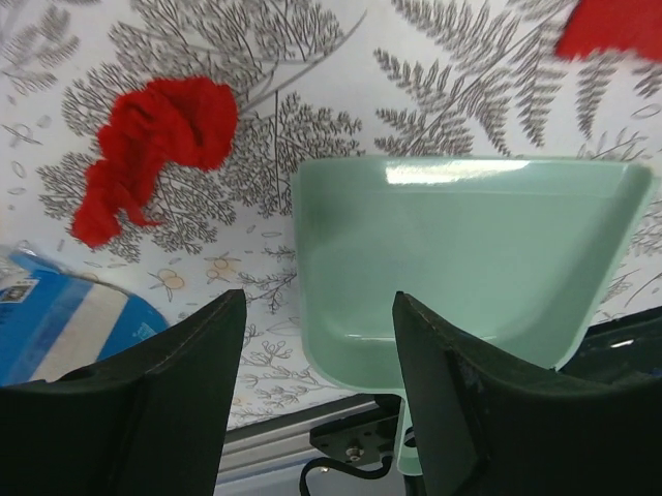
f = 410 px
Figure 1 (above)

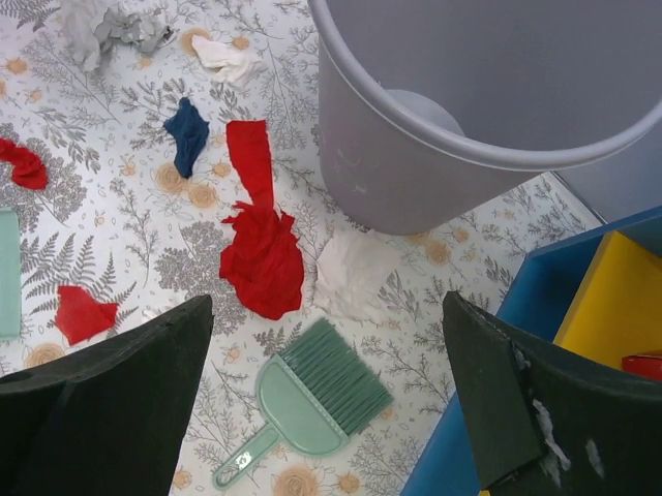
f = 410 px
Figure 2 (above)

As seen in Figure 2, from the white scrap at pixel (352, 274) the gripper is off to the left.
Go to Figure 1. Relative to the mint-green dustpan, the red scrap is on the left in the image.
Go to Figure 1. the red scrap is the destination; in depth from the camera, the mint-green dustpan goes closer
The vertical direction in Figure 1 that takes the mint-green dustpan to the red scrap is up.
